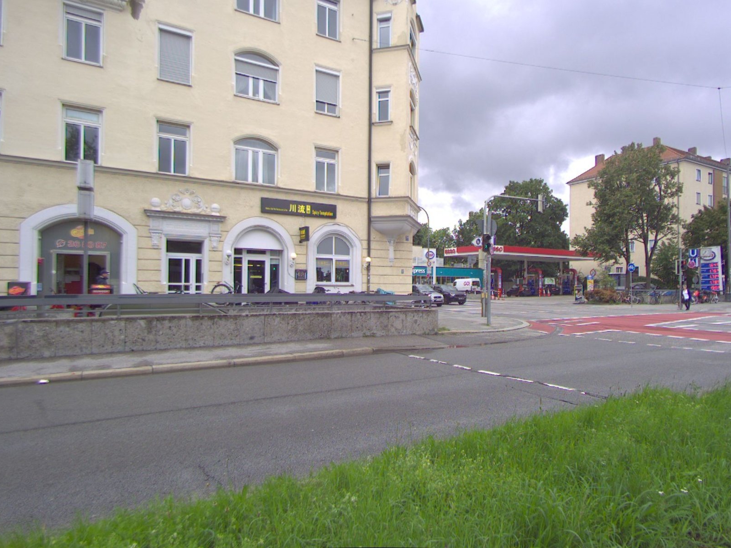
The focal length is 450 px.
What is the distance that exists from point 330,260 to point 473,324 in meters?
8.74

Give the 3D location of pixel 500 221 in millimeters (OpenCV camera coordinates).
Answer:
(23595, -8796, 77813)

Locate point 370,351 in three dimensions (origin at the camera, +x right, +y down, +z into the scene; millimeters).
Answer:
(111, 1682, 10172)

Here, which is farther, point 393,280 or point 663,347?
point 393,280

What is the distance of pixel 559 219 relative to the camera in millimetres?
74456

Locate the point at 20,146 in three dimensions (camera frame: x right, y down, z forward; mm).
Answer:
(-11551, -4108, 15455)

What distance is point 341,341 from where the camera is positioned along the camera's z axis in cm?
1092

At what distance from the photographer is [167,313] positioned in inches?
388

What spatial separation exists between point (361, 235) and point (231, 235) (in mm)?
6100

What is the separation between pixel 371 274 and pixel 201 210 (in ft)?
26.8

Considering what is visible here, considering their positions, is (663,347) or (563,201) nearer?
(663,347)

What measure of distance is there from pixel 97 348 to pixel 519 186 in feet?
242

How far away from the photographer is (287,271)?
65.1 ft

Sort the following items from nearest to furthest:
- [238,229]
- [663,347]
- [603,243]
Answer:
[663,347] → [238,229] → [603,243]

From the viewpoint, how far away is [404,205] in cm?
2144

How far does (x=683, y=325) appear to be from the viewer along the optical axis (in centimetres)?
1558

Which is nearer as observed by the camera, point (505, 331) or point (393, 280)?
point (505, 331)

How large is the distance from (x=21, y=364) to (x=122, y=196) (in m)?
10.3

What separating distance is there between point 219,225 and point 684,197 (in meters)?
58.2

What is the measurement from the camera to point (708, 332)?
13.6 meters

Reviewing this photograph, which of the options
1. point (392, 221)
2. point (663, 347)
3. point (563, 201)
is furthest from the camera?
point (563, 201)

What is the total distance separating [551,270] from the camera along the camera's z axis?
7467 cm

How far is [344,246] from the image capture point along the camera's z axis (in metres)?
21.5
